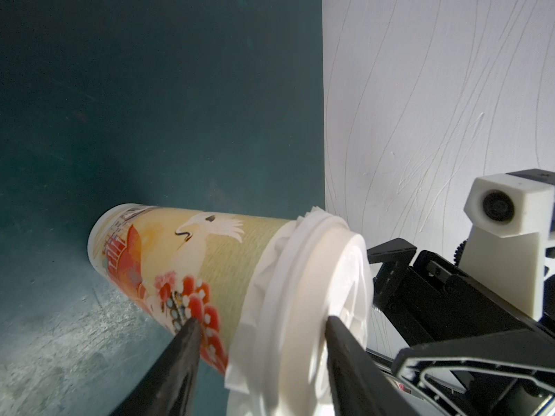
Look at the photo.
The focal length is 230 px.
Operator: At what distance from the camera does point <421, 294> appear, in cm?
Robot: Close to 19.7 cm.
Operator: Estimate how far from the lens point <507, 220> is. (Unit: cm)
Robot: Somewhere near 14.6 cm.
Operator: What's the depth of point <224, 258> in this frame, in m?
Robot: It's 0.094 m away.
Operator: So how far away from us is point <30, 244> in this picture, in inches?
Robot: Its depth is about 5.4 in.
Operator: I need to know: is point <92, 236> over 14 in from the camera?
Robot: No
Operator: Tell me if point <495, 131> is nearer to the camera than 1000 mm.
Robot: Yes
